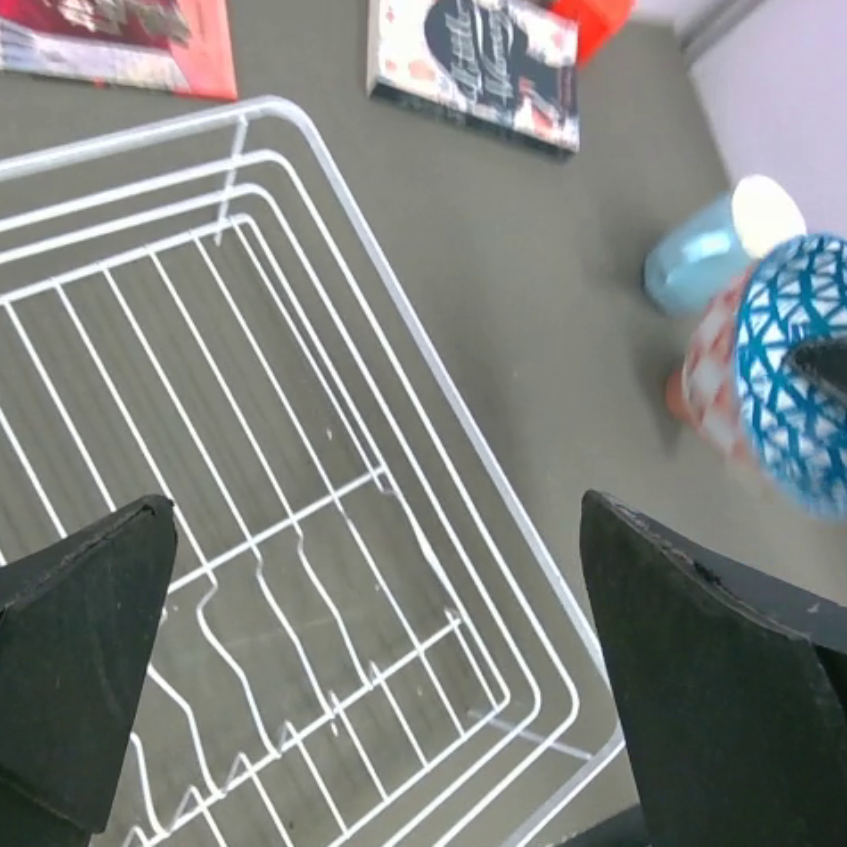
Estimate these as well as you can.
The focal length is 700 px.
Find the left/right offset of the round blue-patterned ceramic bowl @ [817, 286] relative to the tips of the gripper. Round it.
Answer: 20 cm to the right
What's the camera depth reading for the round blue-patterned ceramic bowl? Round it.
Answer: About 31 cm
